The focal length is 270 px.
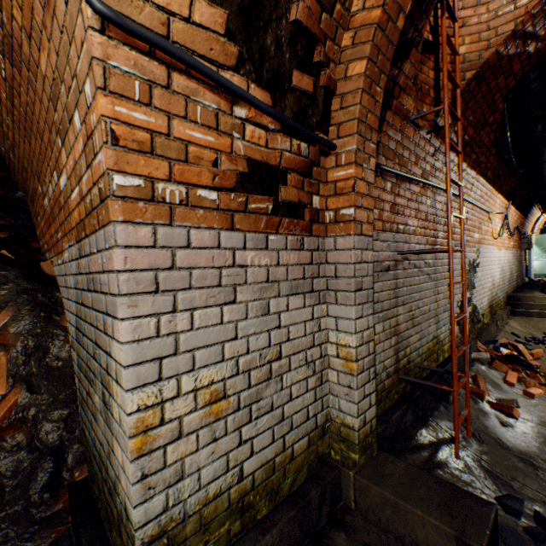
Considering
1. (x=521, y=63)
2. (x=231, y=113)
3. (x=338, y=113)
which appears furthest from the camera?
(x=521, y=63)

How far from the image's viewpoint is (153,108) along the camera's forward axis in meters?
1.09

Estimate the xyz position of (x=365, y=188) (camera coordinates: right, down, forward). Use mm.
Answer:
(623, -571, 1837)

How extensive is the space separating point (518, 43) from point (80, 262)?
4654mm

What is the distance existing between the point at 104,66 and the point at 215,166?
51cm

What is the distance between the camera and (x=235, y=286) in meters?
1.39

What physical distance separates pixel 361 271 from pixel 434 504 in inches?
54.4

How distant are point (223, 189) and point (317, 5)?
122 cm

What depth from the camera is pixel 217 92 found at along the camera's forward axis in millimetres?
1272

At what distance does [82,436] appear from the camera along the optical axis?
6.44ft

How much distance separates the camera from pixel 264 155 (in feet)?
4.87

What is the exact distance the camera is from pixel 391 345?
2650 millimetres

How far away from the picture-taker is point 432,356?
3.46 metres

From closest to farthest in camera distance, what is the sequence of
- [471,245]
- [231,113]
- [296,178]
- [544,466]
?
[231,113] < [296,178] < [544,466] < [471,245]

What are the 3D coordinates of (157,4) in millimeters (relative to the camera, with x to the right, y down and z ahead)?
(-445, -1034, 1052)

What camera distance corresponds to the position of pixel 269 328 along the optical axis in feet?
5.12

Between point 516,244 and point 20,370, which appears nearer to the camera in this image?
point 20,370

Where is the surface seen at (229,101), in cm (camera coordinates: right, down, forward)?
(-21, -83, 132)

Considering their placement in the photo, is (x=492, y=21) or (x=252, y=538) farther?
(x=492, y=21)

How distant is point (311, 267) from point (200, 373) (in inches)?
37.5

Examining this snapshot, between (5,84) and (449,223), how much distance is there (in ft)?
12.6

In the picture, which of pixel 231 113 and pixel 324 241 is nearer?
pixel 231 113

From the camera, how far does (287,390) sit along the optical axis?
1662 millimetres
